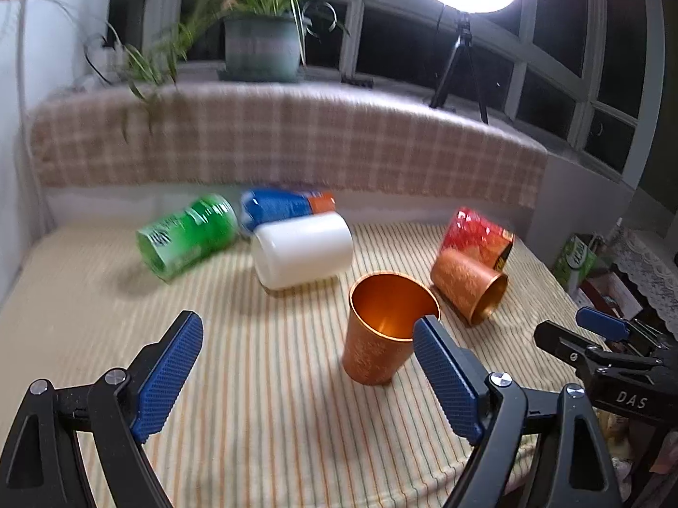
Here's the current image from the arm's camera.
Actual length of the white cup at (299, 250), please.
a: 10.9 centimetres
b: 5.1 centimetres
a
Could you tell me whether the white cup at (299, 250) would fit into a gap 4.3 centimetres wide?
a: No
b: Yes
a
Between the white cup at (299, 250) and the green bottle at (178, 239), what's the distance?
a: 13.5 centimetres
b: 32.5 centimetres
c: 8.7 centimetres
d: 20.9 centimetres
a
